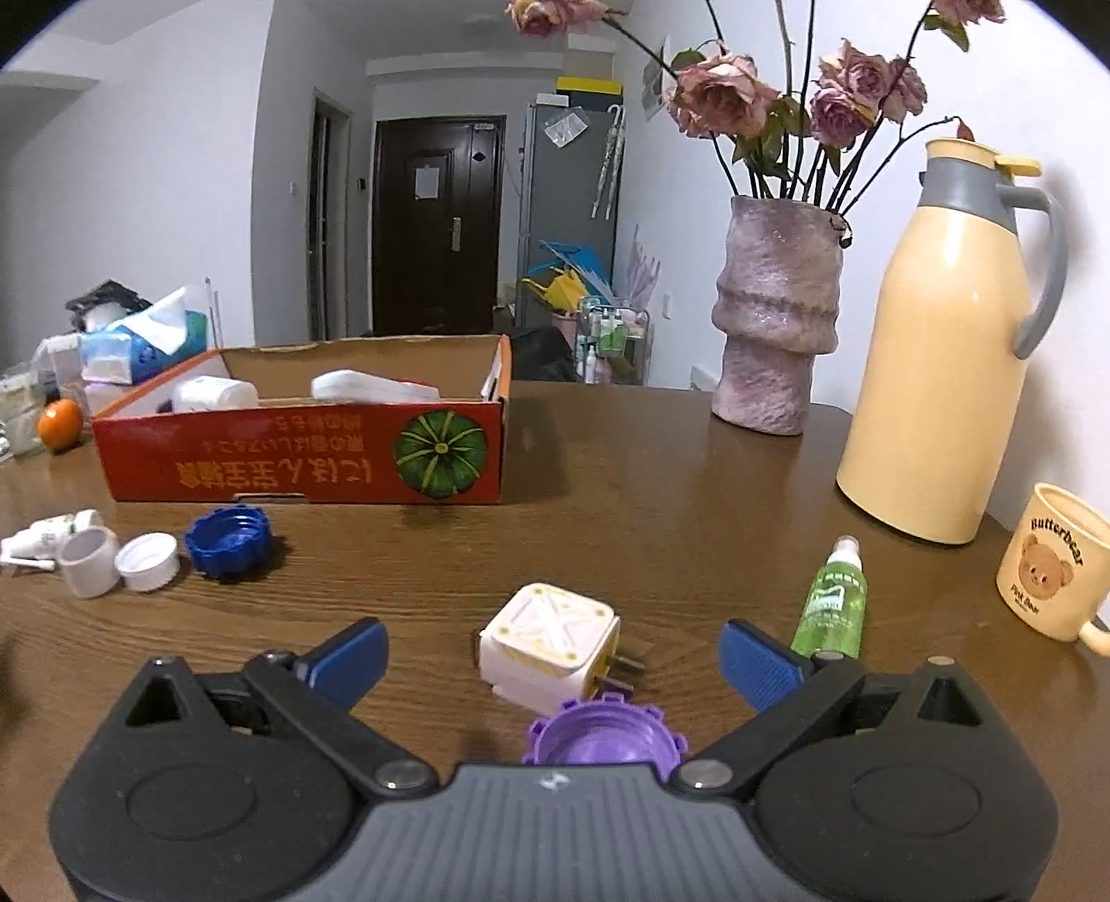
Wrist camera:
Query: If a push sent the purple cap at (601, 743) sliding toward the green spray bottle at (837, 601), which direction would it head from the camera's viewpoint, left or right?
Result: right
Query: If the vase and the green spray bottle at (837, 601) swapped places, would the vase look smaller to the camera afterward?
Result: no
Query: A vertical line starts at the photo's centre and slides sideways. To reach a side edge without ever crossing the green spray bottle at (837, 601), which way should it slide, right or left?
Result: left
Query: If the picture were reflected across its vertical centre line, is the purple cap at (601, 743) then to the left or right of the vase?
Result: right
Query: If this image had been mistakenly mirrored left-to-right, on which side of the vase would the yellow thermos appear, left or right?
Result: left
Query: If your eyes travel down the frame, which of the purple cap at (601, 743) or the yellow thermos is the final one they meet?
Result: the purple cap
